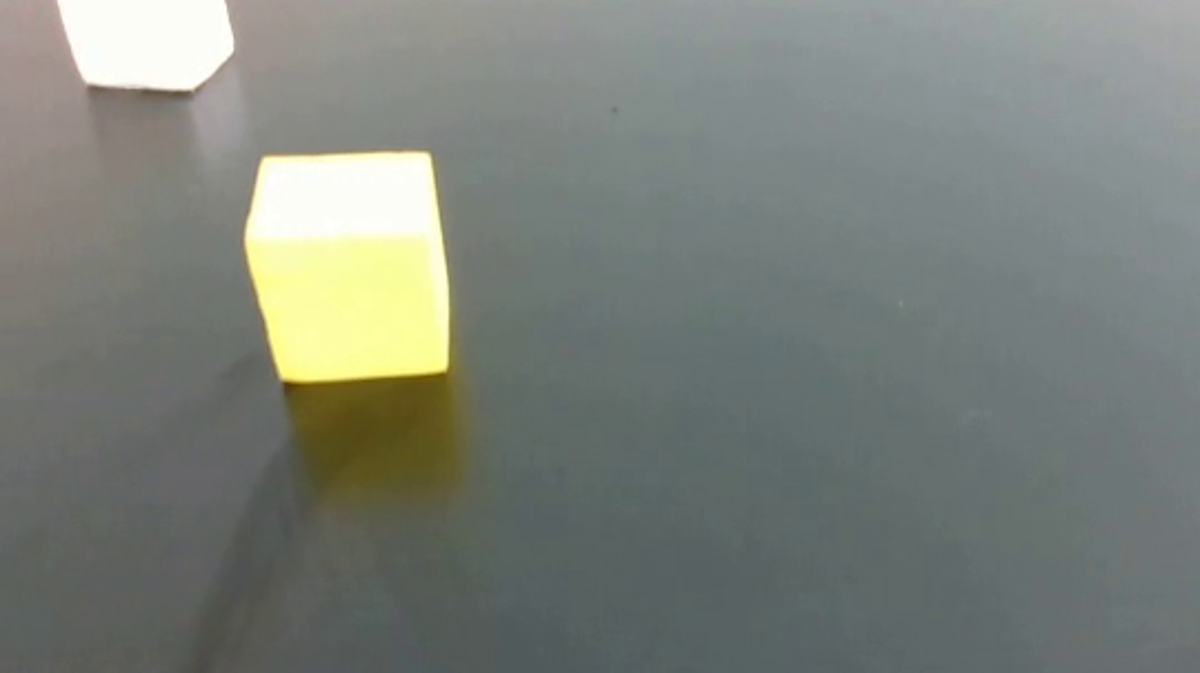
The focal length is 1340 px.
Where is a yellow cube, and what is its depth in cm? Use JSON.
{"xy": [347, 267], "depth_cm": 24.5}
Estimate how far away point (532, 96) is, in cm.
35.2
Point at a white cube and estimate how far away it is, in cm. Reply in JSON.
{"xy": [147, 23], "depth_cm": 34.4}
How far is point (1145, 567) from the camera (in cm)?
22.3
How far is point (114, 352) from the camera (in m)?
0.27
